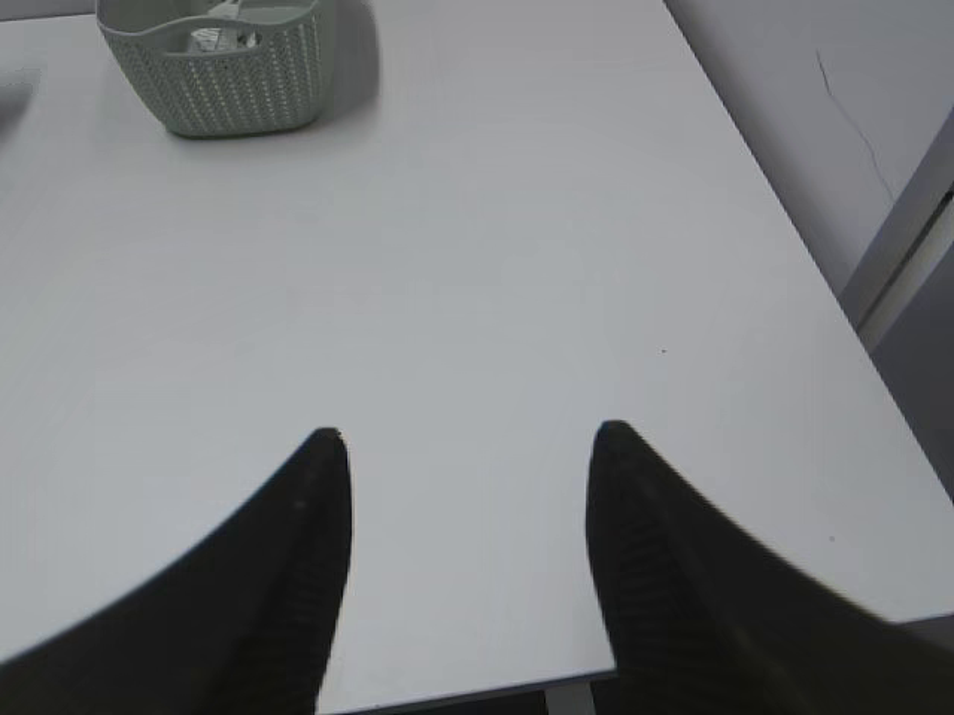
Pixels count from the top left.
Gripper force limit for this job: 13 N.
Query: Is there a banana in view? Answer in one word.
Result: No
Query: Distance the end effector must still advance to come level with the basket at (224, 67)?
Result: ~406mm
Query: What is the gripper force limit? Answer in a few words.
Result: 13 N
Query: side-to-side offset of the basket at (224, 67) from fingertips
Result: 152mm left
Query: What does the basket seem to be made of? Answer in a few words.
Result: woven-look plastic
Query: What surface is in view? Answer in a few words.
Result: a plain white tabletop
